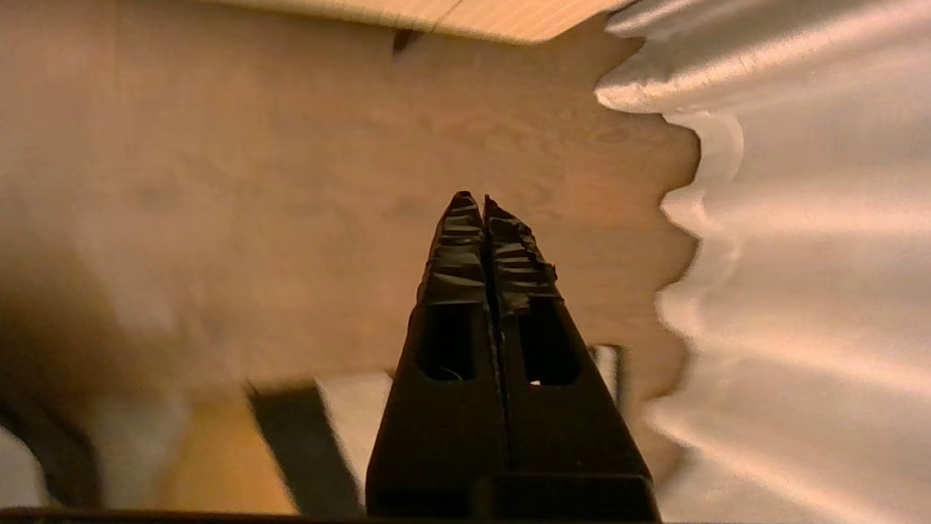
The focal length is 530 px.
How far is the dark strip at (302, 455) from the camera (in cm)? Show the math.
Actual size ≈ 7.3 cm
Endpoints: (279, 465), (335, 442)
Size in pixels = sqrt((335 - 279)^2 + (465 - 442)^2) = 61 px
Depth = focal length * actual size / size in pixels = 530 * 7.3 / 61 = 63.4 cm
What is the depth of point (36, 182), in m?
0.570
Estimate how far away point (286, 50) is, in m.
0.677
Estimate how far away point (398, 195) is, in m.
0.728
